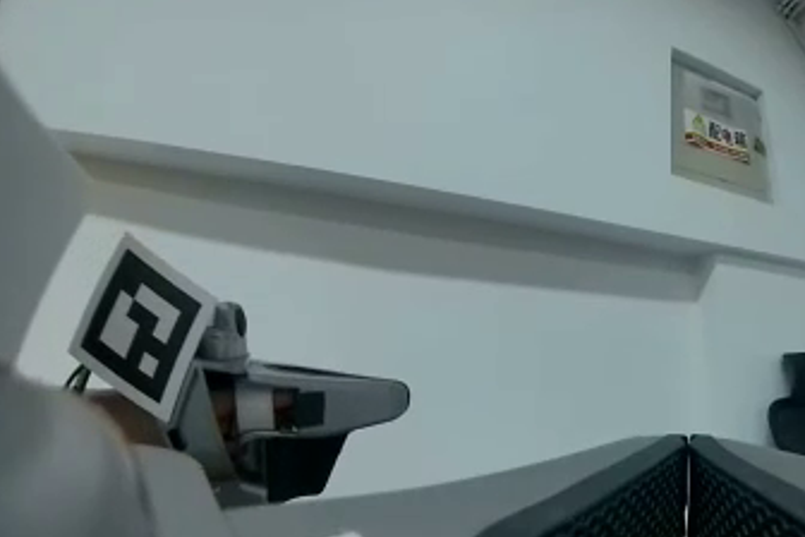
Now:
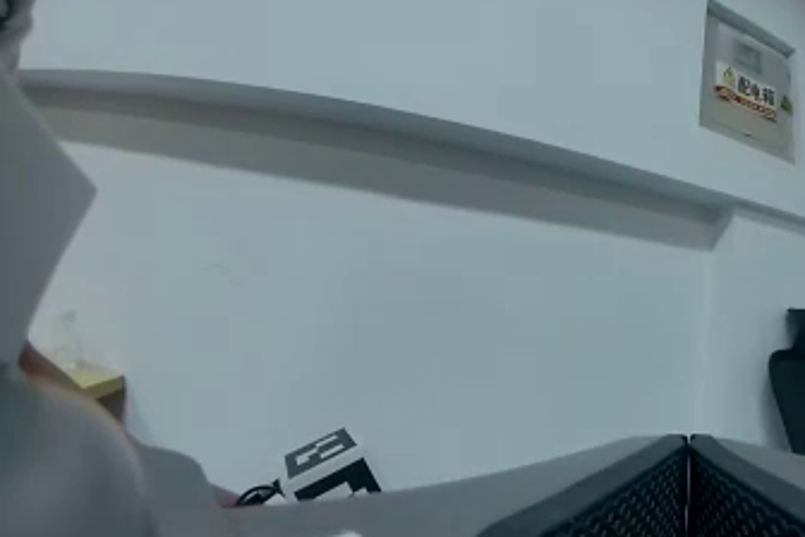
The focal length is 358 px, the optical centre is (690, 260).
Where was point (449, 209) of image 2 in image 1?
[417, 276]
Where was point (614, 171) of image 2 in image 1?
[587, 227]
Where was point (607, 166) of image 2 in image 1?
[579, 223]
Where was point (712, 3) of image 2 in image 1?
[676, 52]
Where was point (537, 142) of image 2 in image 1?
[504, 202]
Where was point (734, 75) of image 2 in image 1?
[704, 121]
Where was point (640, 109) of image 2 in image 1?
[610, 161]
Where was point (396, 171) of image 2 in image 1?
[361, 238]
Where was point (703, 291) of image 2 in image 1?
[691, 344]
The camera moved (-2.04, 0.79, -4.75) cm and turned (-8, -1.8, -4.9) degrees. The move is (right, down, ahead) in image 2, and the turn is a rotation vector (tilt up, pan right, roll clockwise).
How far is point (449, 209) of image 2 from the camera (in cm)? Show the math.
Same point in image 1: (417, 276)
Lens distortion: too large to triangulate
Depth by eye ≈ 79.5 cm
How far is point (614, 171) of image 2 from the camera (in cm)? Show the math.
Same point in image 1: (587, 227)
Lens distortion: small
With the camera's turn undone = (587, 227) rotated by (8, 1.8, 4.9) degrees = (602, 168)
Disparity in x = 602 - 614 = -12 px
Pixels from centre = 602 - 690 = -88 px
Depth = (focal length × move right - pixels from centre × move ahead) / disparity = (358 × (-2.04) - (-88) × (-4.75)) / (-12) = (-730.32 - 418) / (-12) = -1148.32 / (-12) = 95.7 cm
